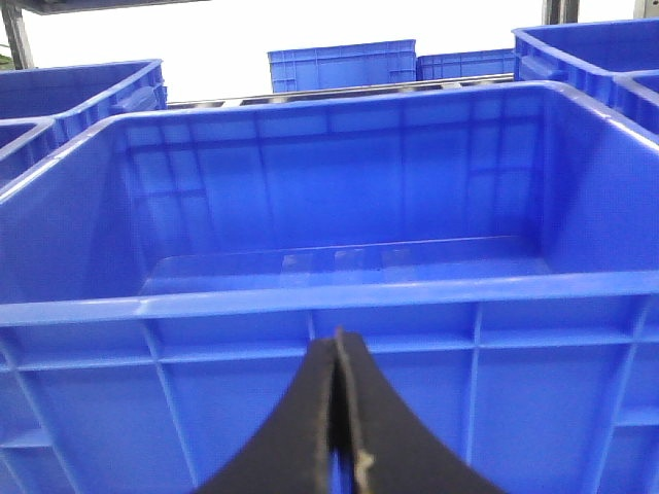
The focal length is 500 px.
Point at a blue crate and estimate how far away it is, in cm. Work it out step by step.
Pixel: (387, 62)
Edges: (271, 72), (415, 60)
Size in pixels = sqrt((415 - 271)^2 + (72 - 60)^2) = 144 px
Physical size ≈ 39.5 cm
Depth = focal length * physical size / size in pixels = 500 * 39.5 / 144 = 137.2 cm
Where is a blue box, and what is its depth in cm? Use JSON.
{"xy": [465, 64], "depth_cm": 163.4}
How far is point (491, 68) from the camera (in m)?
1.646
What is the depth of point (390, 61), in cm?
138.7
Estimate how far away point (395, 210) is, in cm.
51.4
